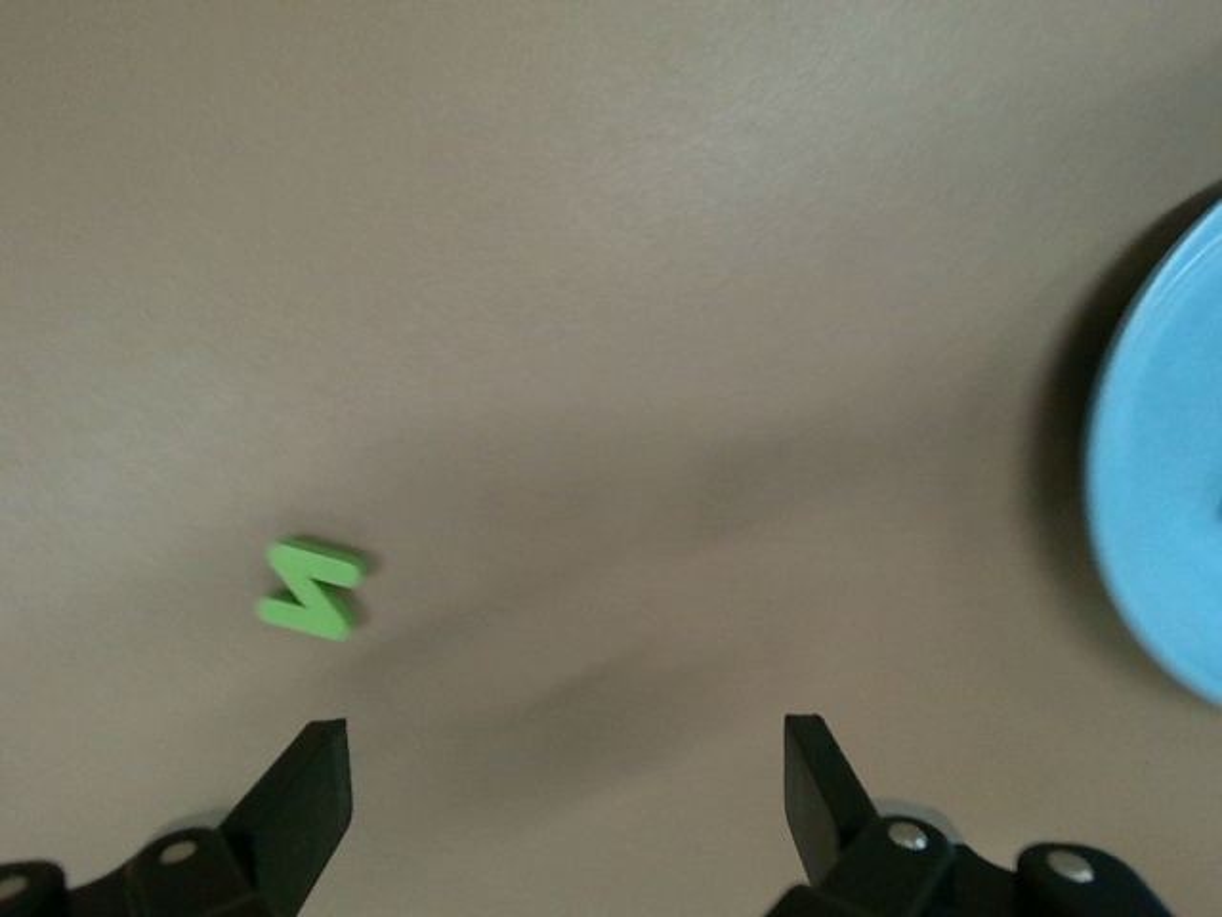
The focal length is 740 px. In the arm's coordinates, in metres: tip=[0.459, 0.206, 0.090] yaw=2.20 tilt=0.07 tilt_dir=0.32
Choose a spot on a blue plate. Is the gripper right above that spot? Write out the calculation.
Blue plate: pixel (1156, 415)
Going straight down, the gripper lands at: (587, 581)
Offset right in the image ≈ 0.193 m
Offset up in the image ≈ 0.058 m
Image right, in the arm's axes = (cos(yaw), sin(yaw)) = (cos(2.20), sin(2.20)) = (-0.589, 0.808)
Image up, in the arm's axes = (-sin(yaw), cos(yaw)) = (-0.808, -0.589)
Move = offset right * image right + offset up * image up = 0.193 * (-0.589, 0.808) + 0.058 * (-0.808, -0.589) = (-0.161, 0.122) m
New position = tip + move = (0.459, 0.206) + (-0.161, 0.122) = (0.298, 0.328) m
Distance to move = sqrt((-0.161)^2 + 0.122^2) = 0.202 m
Lined up (within 0.02 m)? 0.202 >= 0.02, so no
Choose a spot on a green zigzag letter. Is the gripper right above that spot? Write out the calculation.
Green zigzag letter: pixel (312, 568)
Going straight down, the gripper lands at: (587, 581)
Offset right in the image ≈ -0.093 m
Offset up in the image ≈ 0.008 m
Image right, in the arm's axes = (cos(yaw), sin(yaw)) = (cos(2.20), sin(2.20)) = (-0.589, 0.808)
Image up, in the arm's axes = (-sin(yaw), cos(yaw)) = (-0.808, -0.589)
Move = offset right * image right + offset up * image up = -0.093 * (-0.589, 0.808) + 0.008 * (-0.808, -0.589) = (0.048, -0.080) m
New position = tip + move = (0.459, 0.206) + (0.048, -0.080) = (0.507, 0.126) m
Distance to move = sqrt(0.048^2 + (-0.080)^2) = 0.093 m
Lined up (within 0.02 m)? 0.093 >= 0.02, so no
